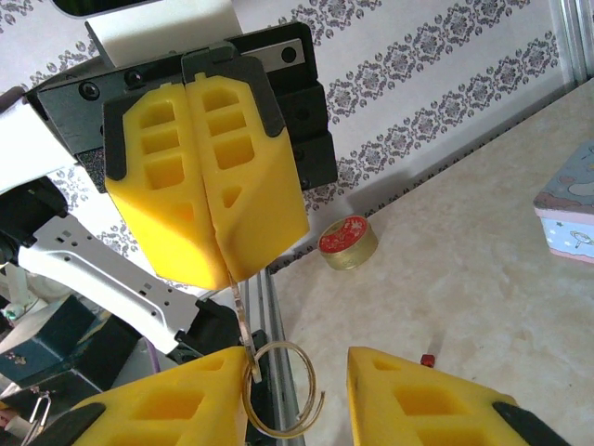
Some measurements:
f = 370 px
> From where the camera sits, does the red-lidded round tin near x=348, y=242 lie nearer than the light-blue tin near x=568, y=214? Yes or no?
No
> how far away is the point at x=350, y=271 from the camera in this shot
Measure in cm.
60.6 centimeters
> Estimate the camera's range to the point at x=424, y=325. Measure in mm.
446 millimeters
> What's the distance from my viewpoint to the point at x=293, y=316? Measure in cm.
59.4 centimeters
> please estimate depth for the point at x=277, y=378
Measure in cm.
50.6 centimeters
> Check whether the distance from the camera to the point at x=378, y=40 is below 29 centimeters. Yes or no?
No
